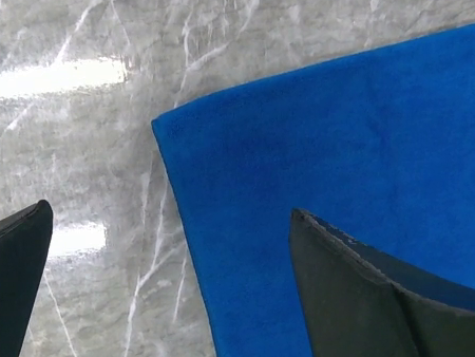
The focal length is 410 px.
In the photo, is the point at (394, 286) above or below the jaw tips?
Below.
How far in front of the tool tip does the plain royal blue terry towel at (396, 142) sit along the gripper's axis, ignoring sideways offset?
11.0cm.
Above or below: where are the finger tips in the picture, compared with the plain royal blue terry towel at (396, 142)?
Below.
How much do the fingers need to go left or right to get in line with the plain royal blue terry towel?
Right: 14.7cm.
